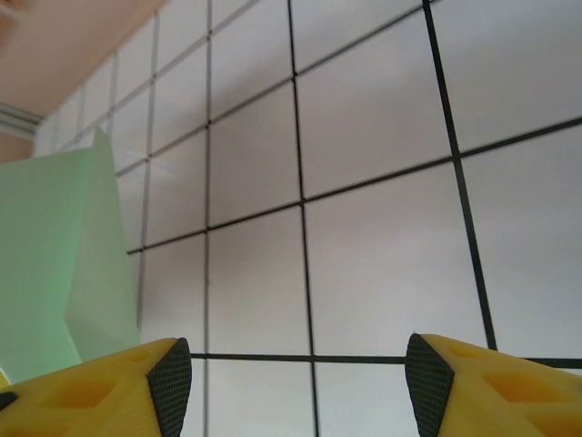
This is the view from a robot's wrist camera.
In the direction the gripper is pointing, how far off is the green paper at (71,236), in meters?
For the fingertips to be even with the green paper at (71,236), the arm must advance 0.072 m.
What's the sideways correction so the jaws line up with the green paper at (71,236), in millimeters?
Taken left-right from the claw, the green paper at (71,236) is located 101 mm left.
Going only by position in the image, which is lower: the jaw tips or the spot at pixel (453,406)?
The spot at pixel (453,406) is lower in the image.
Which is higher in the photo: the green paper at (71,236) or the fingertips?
The green paper at (71,236) is higher in the photo.
